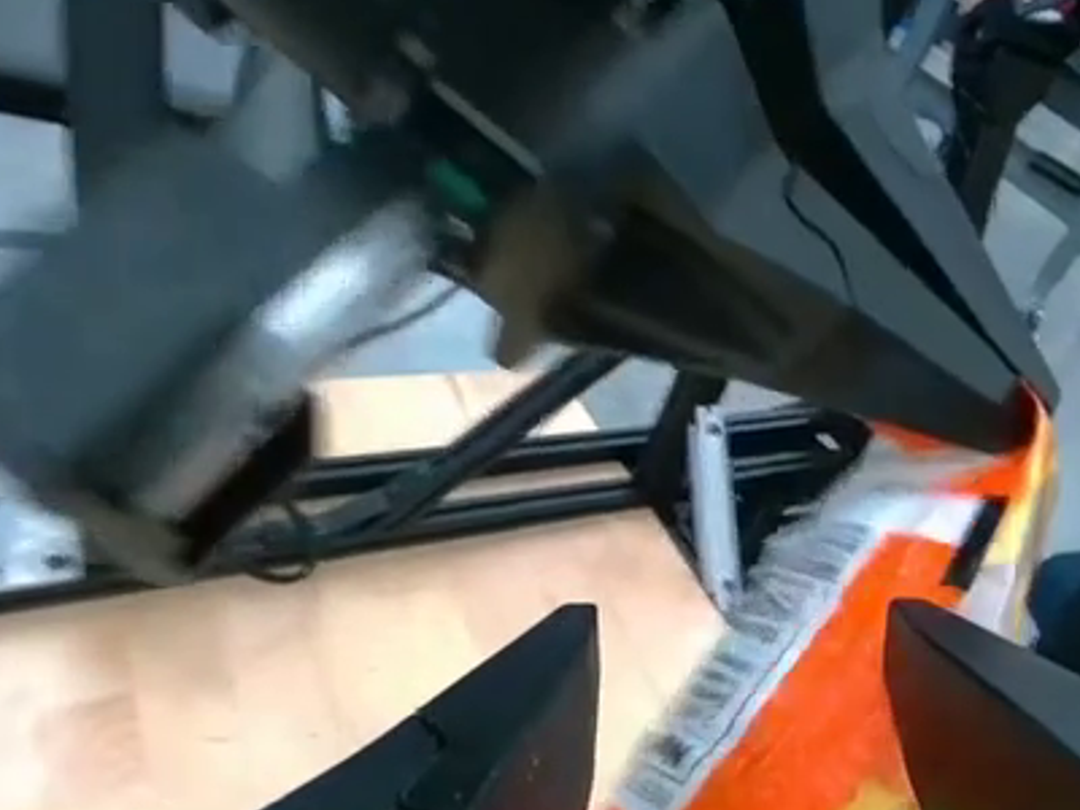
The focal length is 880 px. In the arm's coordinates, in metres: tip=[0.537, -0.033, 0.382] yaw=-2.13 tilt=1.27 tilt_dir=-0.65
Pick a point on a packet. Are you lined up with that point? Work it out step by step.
Packet: at (824, 697)
Spot straight below the gripper: (694, 707)
Gap right in the picture ≈ 0.015 m
Gap up in the picture ≈ -0.003 m
Picture right, in the arm's axes = (cos(yaw), sin(yaw)) = (cos(-2.13), sin(-2.13)) = (-0.531, -0.848)
Picture up, in the arm's axes = (-sin(yaw), cos(yaw)) = (0.848, -0.531)
Move = gap right × picture right + gap up × picture up = 0.015 × (-0.531, -0.848) + (-0.003) × (0.848, -0.531) = (-0.011, -0.011) m
Goal = tip + move = (0.537, -0.033) + (-0.011, -0.011) = (0.526, -0.044) m
Distance to move = √((-0.011)² + (-0.011)²) = 0.016 m
Lined up (within 0.02 m)? 0.016 < 0.02, so yes
